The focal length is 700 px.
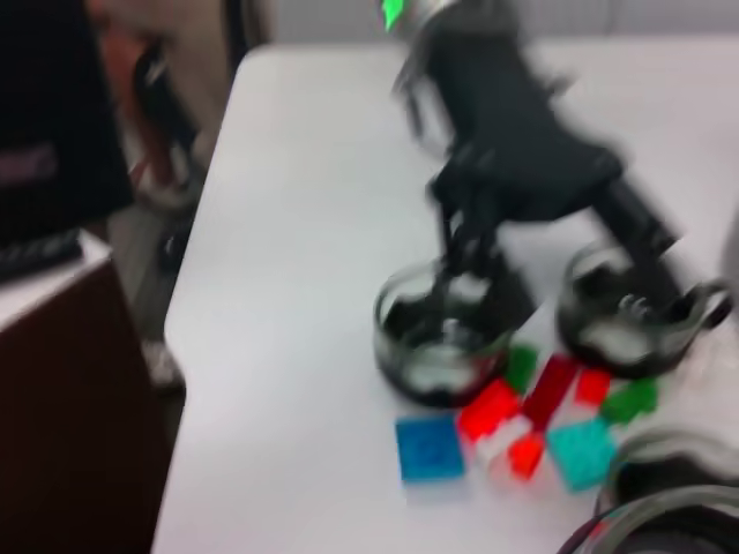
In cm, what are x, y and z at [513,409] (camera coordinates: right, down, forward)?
(7.1, 6.6, 36.4)

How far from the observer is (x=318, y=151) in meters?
0.56

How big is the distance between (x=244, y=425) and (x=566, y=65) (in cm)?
45.4

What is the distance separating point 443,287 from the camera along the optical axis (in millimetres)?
391

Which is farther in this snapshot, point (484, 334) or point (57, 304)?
point (57, 304)

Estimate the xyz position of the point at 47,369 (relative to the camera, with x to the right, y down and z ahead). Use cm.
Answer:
(-35.6, 9.6, 76.5)

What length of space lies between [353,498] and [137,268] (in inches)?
53.65

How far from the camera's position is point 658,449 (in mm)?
317

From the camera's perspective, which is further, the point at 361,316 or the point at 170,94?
the point at 170,94

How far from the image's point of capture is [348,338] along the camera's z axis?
16.36 inches

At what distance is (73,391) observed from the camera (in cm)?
80.9

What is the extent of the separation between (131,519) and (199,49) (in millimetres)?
881

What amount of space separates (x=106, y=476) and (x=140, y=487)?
0.268 ft

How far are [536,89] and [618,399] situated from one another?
0.545 feet

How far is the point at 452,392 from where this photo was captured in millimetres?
362

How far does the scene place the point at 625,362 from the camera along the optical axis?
1.228 ft

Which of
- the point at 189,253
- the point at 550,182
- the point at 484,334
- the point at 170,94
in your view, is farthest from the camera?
the point at 170,94

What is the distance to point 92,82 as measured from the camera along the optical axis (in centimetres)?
63.8

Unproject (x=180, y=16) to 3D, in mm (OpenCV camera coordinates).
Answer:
(-372, -503, 1341)

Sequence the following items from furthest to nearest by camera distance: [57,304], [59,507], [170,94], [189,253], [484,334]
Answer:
[170,94]
[59,507]
[57,304]
[189,253]
[484,334]

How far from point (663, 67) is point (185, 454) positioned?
527 millimetres

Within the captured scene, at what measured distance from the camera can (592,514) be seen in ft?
1.09
